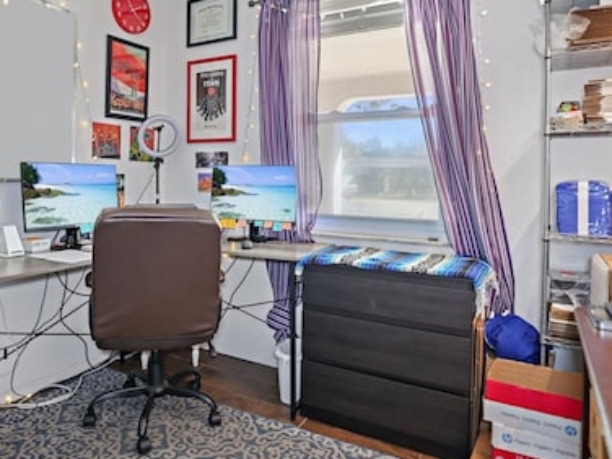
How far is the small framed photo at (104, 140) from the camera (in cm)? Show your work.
Opposite edges: (106, 122), (106, 159)
True size ~ 24.1 cm
Apparent size = 159 - 122 = 37 px
Focal length ~ 490 px
Depth = focal length * true size / apparent size = 490 * 24.1 / 37 = 319.2 cm
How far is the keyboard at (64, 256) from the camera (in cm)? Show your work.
Opposite edges: (29, 256), (91, 256)
True size ~ 31.3 cm
Apparent size = 91 - 29 = 62 px
Depth = focal length * true size / apparent size = 490 * 31.3 / 62 = 247.4 cm
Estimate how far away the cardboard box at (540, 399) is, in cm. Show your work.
Opposite edges: (484, 390), (582, 408)
True size ~ 36.2 cm
Apparent size = sqrt((582 - 484)**2 + (408 - 390)**2) = 100 px
Depth = focal length * true size / apparent size = 490 * 36.2 / 100 = 177.4 cm
